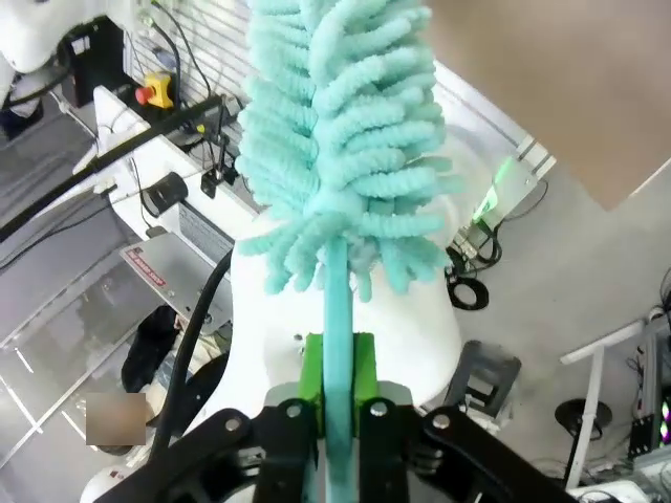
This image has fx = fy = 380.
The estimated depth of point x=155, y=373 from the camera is 1.55 meters.
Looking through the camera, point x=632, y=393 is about 1.32 meters away.
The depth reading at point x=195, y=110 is 0.61 meters.
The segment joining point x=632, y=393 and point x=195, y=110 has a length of 2.00 meters.
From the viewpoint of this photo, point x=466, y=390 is 1.54 meters away.
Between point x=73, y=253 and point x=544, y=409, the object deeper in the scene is point x=73, y=253.
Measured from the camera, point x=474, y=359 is 1.67 meters away.
